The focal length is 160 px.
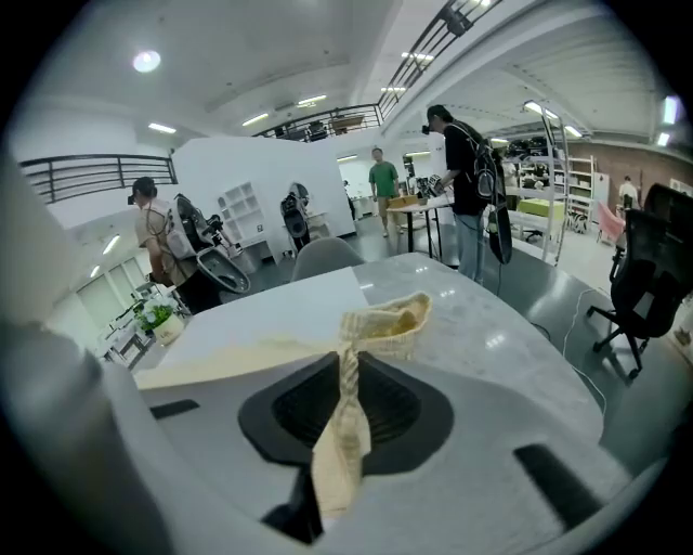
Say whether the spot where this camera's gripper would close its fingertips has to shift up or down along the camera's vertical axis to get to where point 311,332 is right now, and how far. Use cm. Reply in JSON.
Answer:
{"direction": "down", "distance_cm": 7.9}

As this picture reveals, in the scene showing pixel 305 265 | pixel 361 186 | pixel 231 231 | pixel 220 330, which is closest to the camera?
pixel 220 330

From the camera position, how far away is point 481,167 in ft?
2.43

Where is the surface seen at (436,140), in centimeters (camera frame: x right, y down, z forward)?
(161.3, -239.4, 228.5)

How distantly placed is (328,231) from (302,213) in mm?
1013

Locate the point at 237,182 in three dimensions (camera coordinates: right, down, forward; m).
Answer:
(-2.477, -1.999, 2.990)

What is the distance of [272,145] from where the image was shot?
2849 mm

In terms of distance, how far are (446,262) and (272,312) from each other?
2.04 metres

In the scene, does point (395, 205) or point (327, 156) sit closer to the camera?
point (395, 205)

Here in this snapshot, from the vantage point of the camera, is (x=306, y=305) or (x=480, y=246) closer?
(x=306, y=305)

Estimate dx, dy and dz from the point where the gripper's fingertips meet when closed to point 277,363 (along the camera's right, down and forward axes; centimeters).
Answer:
(-12.8, 12.2, 16.8)

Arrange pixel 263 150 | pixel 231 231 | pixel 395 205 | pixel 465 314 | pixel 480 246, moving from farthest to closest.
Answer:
pixel 231 231, pixel 263 150, pixel 395 205, pixel 480 246, pixel 465 314

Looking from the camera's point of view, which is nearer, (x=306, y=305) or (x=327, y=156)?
(x=306, y=305)

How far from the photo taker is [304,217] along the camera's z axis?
2.57m

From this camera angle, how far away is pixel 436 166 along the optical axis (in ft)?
8.36

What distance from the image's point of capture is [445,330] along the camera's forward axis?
25.2cm

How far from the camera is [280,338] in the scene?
1.109 ft

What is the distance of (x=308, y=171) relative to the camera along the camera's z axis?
10.555 ft

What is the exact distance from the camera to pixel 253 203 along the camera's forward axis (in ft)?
10.50

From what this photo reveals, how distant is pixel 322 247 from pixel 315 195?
3.11m

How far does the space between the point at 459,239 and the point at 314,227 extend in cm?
284.8

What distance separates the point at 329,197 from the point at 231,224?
239.6 cm

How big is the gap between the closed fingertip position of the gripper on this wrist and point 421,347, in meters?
0.20

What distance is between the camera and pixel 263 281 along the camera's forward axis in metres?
2.79

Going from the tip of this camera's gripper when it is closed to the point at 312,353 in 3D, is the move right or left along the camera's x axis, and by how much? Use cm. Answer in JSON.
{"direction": "left", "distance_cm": 5.8}

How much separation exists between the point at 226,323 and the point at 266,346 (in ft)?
0.81

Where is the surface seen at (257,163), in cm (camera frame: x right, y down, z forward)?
(-199.2, -237.7, 292.0)
